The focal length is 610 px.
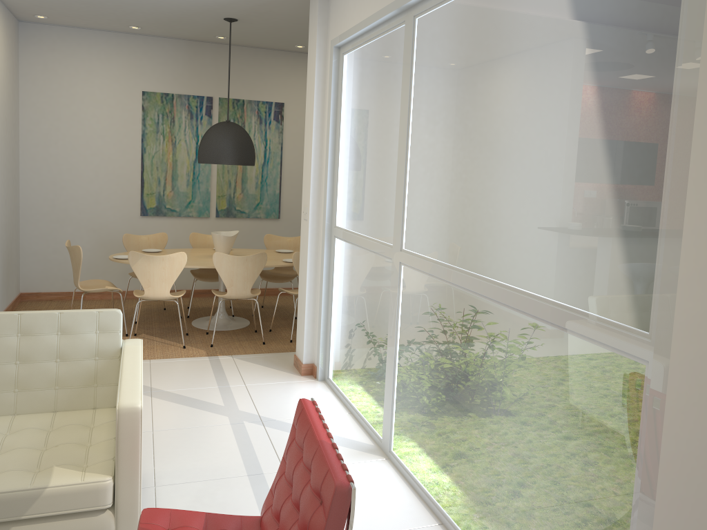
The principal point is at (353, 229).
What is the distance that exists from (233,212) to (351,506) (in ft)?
20.7

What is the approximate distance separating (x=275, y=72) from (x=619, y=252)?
256 inches

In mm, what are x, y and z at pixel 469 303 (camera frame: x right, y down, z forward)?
(538, 344, 2825)

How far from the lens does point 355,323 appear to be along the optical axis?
170 inches

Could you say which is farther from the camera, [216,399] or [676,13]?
[216,399]

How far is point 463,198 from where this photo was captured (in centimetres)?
289

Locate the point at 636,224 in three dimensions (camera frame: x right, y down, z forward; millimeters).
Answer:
(872, -13, 1880)

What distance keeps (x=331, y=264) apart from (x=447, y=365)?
1955mm

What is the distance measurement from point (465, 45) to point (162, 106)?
5365 mm

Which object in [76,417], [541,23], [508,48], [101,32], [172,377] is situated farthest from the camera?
[101,32]

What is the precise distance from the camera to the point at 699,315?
5.22ft

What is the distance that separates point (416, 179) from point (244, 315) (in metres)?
4.17

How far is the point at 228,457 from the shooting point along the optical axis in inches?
141

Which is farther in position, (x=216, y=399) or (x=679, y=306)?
(x=216, y=399)

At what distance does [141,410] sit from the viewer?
248 cm

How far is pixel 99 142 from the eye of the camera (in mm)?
7241

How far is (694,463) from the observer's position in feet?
5.24

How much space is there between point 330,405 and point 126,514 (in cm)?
211

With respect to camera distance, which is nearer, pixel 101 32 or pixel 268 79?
pixel 101 32

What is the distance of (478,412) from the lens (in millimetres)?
2743

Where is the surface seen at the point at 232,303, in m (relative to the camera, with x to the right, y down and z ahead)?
(-1.49, 0.93, 7.54)

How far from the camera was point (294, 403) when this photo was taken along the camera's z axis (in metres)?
4.46

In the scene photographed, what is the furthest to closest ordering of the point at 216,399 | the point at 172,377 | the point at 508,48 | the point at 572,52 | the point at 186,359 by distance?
1. the point at 186,359
2. the point at 172,377
3. the point at 216,399
4. the point at 508,48
5. the point at 572,52
